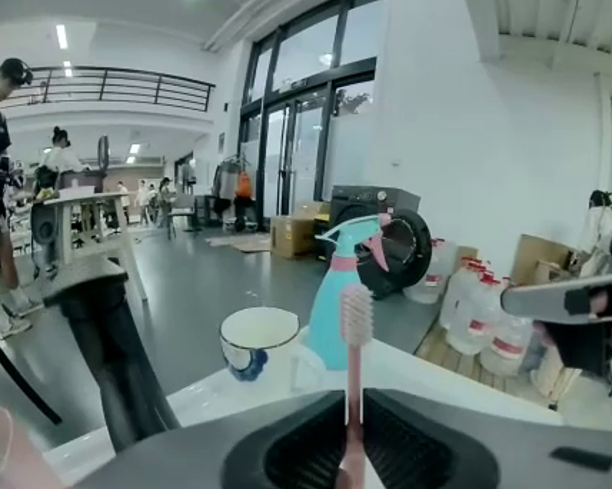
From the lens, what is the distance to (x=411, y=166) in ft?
6.722

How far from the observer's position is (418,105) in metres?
1.914

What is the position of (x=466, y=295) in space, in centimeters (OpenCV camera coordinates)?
(98.0, 28.8, 106.7)

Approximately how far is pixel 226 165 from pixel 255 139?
784mm

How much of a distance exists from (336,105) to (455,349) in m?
3.402

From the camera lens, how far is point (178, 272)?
2.047 m

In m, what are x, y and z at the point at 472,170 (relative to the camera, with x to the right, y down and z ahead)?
(1.479, -0.748, 1.612)

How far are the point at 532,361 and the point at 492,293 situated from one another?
80.5cm

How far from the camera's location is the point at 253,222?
14.454 ft

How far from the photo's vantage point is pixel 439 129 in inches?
70.63

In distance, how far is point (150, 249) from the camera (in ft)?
9.557

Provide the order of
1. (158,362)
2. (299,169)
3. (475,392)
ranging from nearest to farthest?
(475,392)
(158,362)
(299,169)

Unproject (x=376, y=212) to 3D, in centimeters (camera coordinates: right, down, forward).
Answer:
(50.0, -24.3, 150.8)

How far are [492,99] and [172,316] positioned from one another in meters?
3.082

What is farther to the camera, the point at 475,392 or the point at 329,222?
the point at 329,222

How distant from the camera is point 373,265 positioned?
5.038ft

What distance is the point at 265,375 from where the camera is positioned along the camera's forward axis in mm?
170

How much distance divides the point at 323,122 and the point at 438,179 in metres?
1.948

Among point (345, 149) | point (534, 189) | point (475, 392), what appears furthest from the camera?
point (345, 149)

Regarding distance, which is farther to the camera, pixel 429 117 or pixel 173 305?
pixel 429 117

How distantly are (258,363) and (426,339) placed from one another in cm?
139.8

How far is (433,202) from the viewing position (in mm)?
1911

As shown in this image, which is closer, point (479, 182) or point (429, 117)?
point (479, 182)
